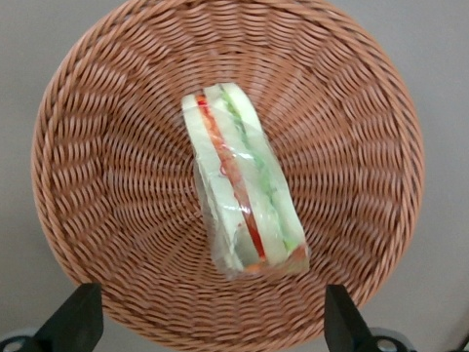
Question: left/right distance from the fingertips to the sandwich at pixel (242, 183)
[millimetres] Reply in plain English.
Answer: 11mm to the right.

Question: Work out how far the gripper fingertips are from the basket at pixel (105, 125). [millimetres] Reply in plain English.
Answer: Something like 204mm.

Question: To have my jaws aim straight at the sandwich at pixel (242, 183), which way in my camera view: up or down? Reply in plain English.
Answer: Up, as the camera sees it.

Question: Forward gap along the approach axis between gripper tips and the sandwich at pixel (242, 183) in millimetres? Reply in plain English.
Answer: Estimated 78mm.

